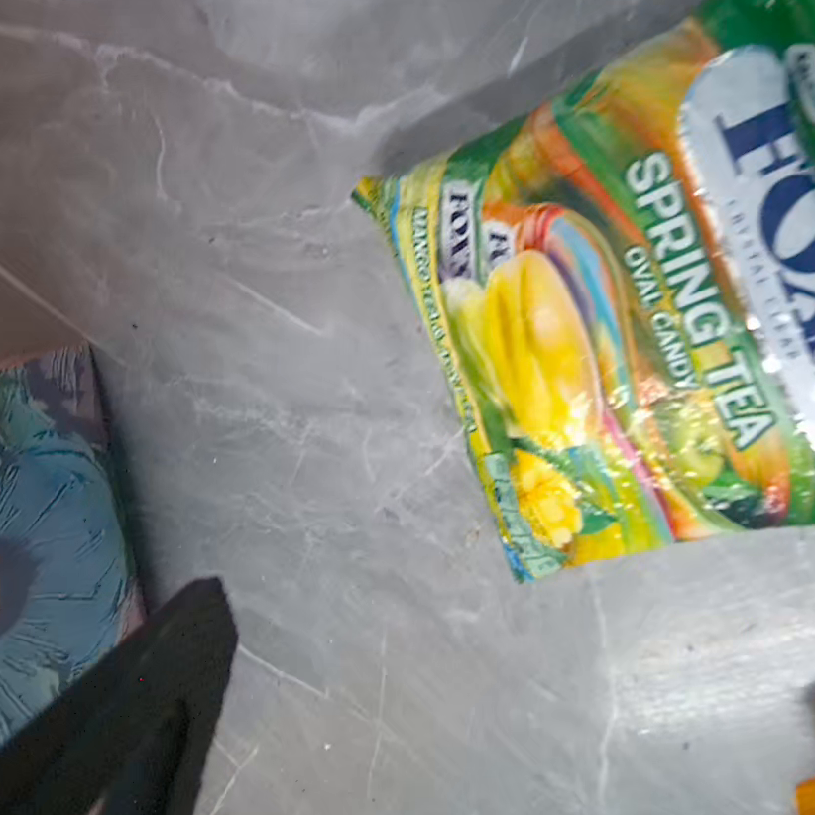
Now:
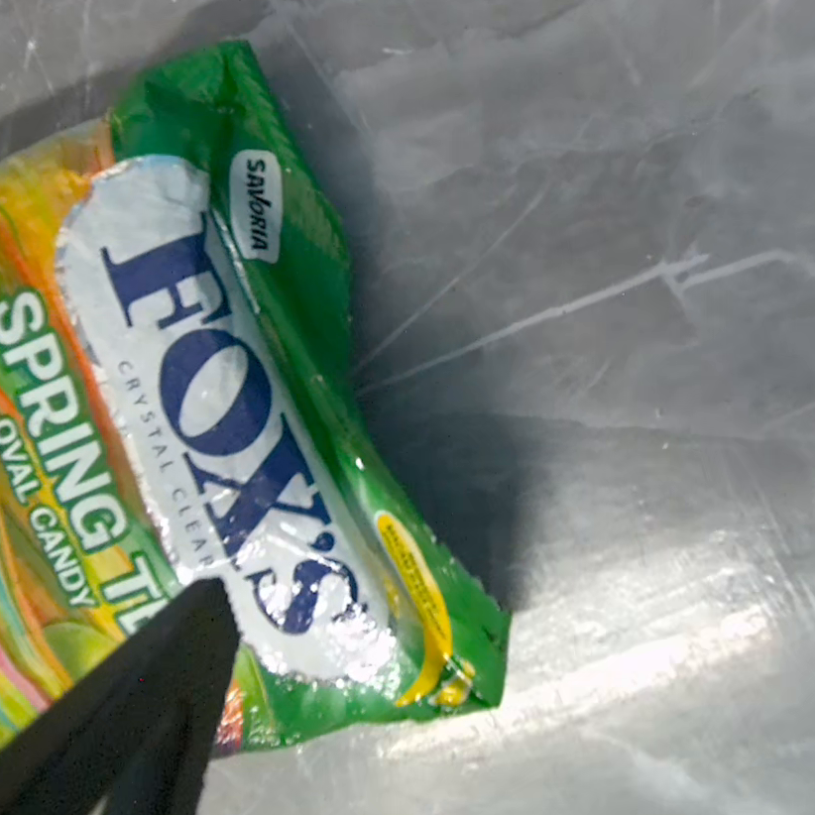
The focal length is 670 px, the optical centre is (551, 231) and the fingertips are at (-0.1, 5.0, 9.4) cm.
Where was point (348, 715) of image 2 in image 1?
out of view
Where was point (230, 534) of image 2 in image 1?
[813, 335]
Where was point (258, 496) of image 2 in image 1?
out of view
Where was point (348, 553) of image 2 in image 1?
out of view
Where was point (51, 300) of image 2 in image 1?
[675, 158]
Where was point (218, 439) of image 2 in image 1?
[806, 260]
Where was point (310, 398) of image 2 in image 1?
out of view
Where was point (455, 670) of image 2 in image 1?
out of view
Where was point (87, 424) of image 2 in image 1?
[700, 250]
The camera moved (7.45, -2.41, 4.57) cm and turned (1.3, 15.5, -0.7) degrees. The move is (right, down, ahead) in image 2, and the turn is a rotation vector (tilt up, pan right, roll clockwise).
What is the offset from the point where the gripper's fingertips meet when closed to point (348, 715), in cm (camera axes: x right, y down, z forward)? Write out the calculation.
In image 1: out of view, so can't triangulate
Depth ≈ 13.1 cm
Right of the camera ≈ -4.0 cm
Down from the camera ≈ 8.9 cm
Offset = (right, down, depth) - fingertips = (-4.0, 8.9, 13.1) - (-0.1, 5.0, 9.4) = (-3.9, 3.9, 3.7) cm
Would the fingertips close on that exact spot? no
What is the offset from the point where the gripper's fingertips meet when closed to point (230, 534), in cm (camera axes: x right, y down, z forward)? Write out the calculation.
In image 1: (813, 335)
Lens distortion: small
With the camera's turn undone = (813, 335) rotated by (-1.3, -15.5, 0.7) degrees = (619, 346)
Parallax in x = 619 - 230 = 389 px
Pixels from centre = 619 - 551 = 68 px
Depth = (focal length · move right - pixels from centre · move ahead) / parallax = (670 · 7.45 - 68 · 4.57) / 389 = (4991.5 - 310.76) / 389 = 4680.74 / 389 = 12.0 cm
Right of the camera ≈ -5.7 cm
Down from the camera ≈ 5.1 cm
Offset = (right, down, depth) - fingertips = (-5.7, 5.1, 12.0) - (-0.1, 5.0, 9.4) = (-5.6, 0.1, 2.6) cm
Would the fingertips close on that exact spot? no
